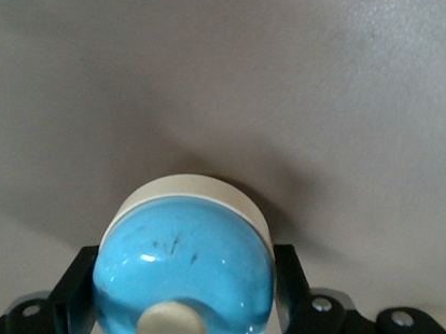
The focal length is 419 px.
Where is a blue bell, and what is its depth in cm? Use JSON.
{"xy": [184, 281], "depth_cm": 11.4}
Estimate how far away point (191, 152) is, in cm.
15.6
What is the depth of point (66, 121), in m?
0.158
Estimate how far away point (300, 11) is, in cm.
13.8
